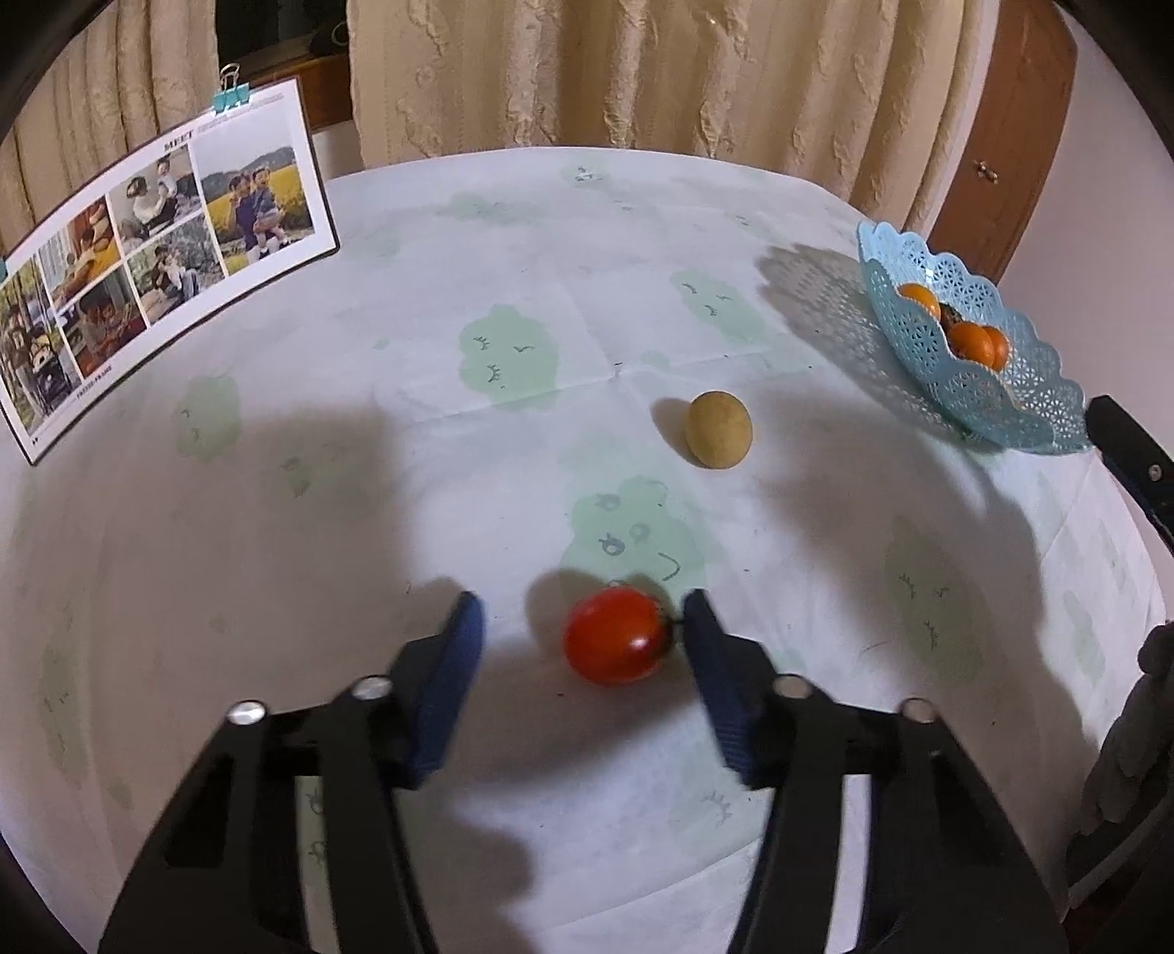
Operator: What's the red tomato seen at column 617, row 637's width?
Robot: The red tomato seen at column 617, row 637: about 2.6 centimetres.
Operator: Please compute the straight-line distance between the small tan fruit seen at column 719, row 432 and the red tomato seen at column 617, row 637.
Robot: I get 8.2 centimetres.
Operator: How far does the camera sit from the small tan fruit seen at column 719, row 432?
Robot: I'd estimate 15.1 centimetres.
